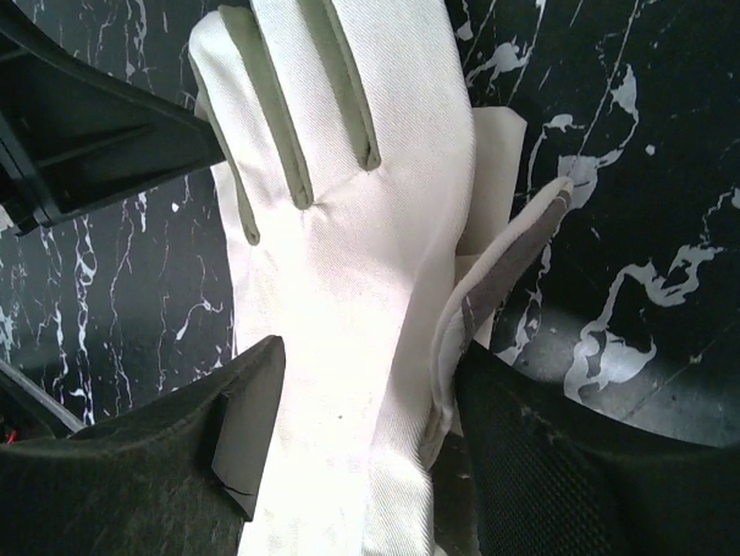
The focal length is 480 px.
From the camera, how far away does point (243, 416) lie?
101 mm

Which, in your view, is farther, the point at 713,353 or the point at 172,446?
the point at 713,353

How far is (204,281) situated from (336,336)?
101mm

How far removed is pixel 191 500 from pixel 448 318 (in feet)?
0.23

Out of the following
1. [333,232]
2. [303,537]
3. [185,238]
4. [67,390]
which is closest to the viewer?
[333,232]

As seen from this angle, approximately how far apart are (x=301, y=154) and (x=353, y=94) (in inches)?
1.22

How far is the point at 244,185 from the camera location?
200mm

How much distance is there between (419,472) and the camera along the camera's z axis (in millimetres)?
134

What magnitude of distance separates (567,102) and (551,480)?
0.13 meters

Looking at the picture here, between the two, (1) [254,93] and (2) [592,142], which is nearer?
(2) [592,142]

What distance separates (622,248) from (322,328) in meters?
0.12

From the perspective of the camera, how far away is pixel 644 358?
154 mm

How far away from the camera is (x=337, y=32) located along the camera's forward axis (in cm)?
16.1

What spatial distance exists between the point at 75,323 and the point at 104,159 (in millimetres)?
205

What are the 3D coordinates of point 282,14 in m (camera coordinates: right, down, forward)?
(-0.031, -0.093, 0.169)

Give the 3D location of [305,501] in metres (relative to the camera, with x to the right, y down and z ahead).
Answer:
(-0.031, 0.109, 0.231)

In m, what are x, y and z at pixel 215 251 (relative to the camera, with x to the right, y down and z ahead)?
(-0.083, -0.014, 0.258)

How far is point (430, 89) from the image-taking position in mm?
157

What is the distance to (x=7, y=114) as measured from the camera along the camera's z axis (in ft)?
0.58

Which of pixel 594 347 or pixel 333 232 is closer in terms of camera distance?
pixel 594 347

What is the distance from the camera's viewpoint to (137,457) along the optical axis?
6.0cm

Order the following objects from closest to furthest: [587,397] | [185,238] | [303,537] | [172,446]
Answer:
[172,446] < [587,397] < [303,537] < [185,238]

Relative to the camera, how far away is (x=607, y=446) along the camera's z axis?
0.213 feet
